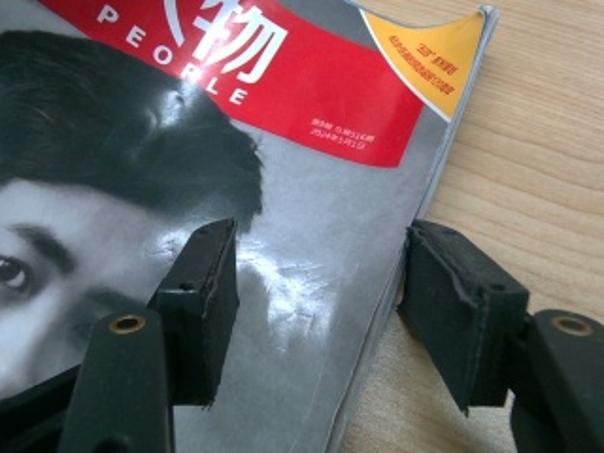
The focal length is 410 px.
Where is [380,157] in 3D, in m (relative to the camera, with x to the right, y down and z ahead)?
(0.020, -0.018, 0.108)

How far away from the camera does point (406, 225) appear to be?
0.098 metres

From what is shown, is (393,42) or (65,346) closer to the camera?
(65,346)

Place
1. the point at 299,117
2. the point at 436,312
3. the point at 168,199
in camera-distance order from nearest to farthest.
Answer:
the point at 436,312, the point at 168,199, the point at 299,117

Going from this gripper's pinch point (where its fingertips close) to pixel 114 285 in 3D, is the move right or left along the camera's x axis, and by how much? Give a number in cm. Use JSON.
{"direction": "left", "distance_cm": 4.9}

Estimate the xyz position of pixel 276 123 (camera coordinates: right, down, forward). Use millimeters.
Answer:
(-8, -31, 122)

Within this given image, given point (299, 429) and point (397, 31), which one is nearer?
point (299, 429)

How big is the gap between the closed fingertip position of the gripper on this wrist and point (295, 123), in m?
0.041

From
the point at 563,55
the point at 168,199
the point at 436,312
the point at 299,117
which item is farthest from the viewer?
the point at 563,55

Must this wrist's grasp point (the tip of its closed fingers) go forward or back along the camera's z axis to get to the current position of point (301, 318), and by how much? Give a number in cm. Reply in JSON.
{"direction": "back", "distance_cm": 2.2}

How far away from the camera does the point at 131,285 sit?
95mm

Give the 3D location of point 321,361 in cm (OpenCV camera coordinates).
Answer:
(0.4, 2.8, 8.6)

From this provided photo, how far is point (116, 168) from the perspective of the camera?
10.8 cm

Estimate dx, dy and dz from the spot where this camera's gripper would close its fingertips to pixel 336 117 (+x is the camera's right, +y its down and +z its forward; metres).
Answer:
(0.006, -0.040, 0.007)

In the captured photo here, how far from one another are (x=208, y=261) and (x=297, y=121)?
0.061 metres

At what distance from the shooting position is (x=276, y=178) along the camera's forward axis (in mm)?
108

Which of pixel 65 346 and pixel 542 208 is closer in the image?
pixel 65 346

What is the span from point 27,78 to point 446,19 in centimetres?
15.1

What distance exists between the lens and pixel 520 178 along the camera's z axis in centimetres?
13.0

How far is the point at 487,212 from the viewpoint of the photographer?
125 mm

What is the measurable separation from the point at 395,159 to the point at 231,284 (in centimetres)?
5.3

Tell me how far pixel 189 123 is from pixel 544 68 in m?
0.127

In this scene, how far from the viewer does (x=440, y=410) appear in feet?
0.332

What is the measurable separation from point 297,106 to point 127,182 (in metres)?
0.058

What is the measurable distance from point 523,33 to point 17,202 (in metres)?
0.180

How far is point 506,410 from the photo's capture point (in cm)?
10.0

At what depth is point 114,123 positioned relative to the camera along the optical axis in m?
0.114
